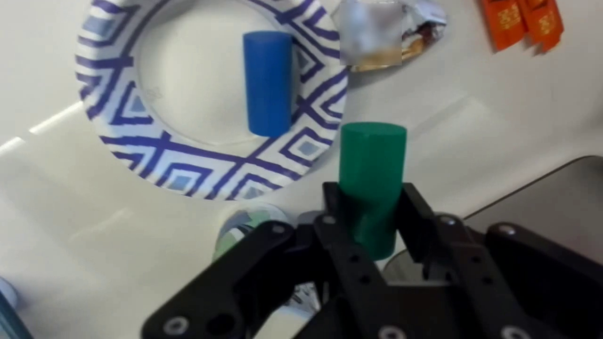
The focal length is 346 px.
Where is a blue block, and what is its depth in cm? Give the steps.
Pixel: (267, 85)
Edges: (267, 31), (272, 136)
Span in pixels = sqrt((272 - 267)^2 + (136 - 31)^2) = 105 px
Actual span: about 6.5 cm
Distance = focal length * actual span / span in pixels = 346 * 6.5 / 105 = 21.4 cm
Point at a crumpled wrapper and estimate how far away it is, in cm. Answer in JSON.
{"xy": [424, 21], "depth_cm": 18.8}
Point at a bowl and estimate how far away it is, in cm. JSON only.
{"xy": [203, 171], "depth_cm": 23.6}
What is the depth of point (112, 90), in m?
0.196
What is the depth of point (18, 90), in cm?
21.4
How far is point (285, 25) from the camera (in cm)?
20.6
